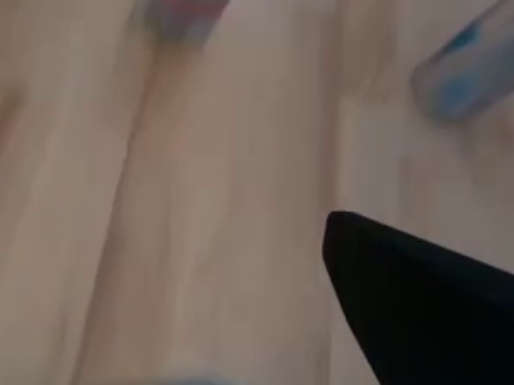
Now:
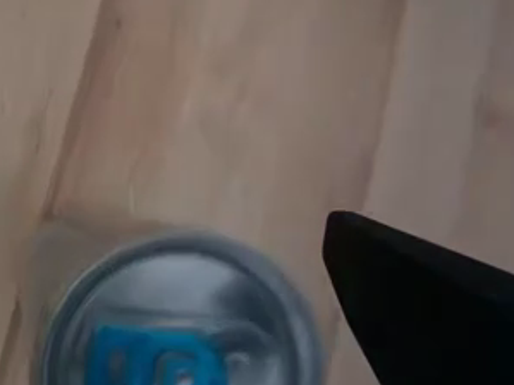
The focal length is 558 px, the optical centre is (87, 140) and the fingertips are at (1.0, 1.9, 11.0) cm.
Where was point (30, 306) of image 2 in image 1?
out of view
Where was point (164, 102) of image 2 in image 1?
[161, 299]
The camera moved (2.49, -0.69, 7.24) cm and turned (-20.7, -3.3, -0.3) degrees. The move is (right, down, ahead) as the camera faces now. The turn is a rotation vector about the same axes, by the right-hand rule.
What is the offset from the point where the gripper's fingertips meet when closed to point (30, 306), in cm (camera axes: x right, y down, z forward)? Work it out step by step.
Match in image 1: out of view, so can't triangulate
Depth by eye ≈ 22.3 cm
Right of the camera = (x - centre x) * depth / focal length = (30 - 87) * 22.3 / 558 = -2.3 cm
Down from the camera = (y - centre y) * depth / focal length = (306 - 140) * 22.3 / 558 = 6.6 cm
Offset = (right, down, depth) - fingertips = (-2.3, 6.6, 22.3) - (1.0, 1.9, 11.0) = (-3.3, 4.7, 11.3) cm
Between the fingers? no
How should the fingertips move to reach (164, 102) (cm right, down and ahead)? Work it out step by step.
Match in image 1: (161, 299)
Lens distortion: small
With the camera's turn undone = (161, 299) rotated by (20.7, 3.3, 0.3) degrees = (191, 94)
Disparity in x = 191 - 164 = 27 px
Pixels from centre = 191 - 87 = 104 px
Depth = (focal length * move right - pixels from centre * move ahead) / disparity = (558 * 2.49 - 104 * 7.24) / 27 = (1389.42 - 752.96) / 27 = 636.46 / 27 = 23.6 cm
Right of the camera = (x - centre x) * depth / focal length = (164 - 87) * 23.6 / 558 = 3.3 cm
Down from the camera = (y - centre y) * depth / focal length = (102 - 140) * 23.6 / 558 = -1.6 cm
Offset = (right, down, depth) - fingertips = (3.3, -1.6, 23.6) - (1.0, 1.9, 11.0) = (2.3, -3.5, 12.6) cm
Between the fingers? no
